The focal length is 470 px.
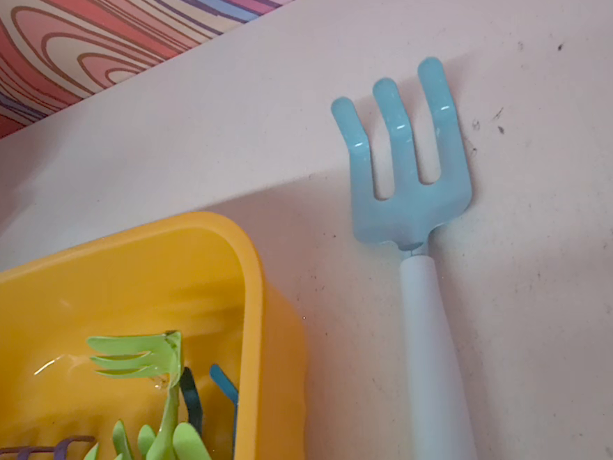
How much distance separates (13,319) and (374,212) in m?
0.23

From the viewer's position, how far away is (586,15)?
0.26 metres

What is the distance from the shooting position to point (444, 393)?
0.18 meters

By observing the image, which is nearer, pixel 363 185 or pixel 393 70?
pixel 363 185

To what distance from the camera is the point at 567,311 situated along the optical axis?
7.31 inches

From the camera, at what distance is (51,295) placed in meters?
0.28

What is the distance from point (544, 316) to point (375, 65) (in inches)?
7.89

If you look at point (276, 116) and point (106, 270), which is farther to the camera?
point (276, 116)

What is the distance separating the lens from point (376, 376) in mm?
212

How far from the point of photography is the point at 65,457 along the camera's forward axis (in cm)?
27.0

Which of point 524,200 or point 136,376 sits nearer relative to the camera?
point 524,200

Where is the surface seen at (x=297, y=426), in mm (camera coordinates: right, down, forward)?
(-3, 82, 203)

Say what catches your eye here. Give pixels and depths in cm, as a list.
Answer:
- blue rake [430,327]: 19.5 cm

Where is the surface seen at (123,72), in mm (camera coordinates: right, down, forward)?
(-182, -146, 513)

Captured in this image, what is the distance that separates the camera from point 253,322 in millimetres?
183

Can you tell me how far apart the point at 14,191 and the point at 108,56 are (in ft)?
0.50

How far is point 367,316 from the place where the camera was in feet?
0.76

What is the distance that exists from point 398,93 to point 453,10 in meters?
0.09
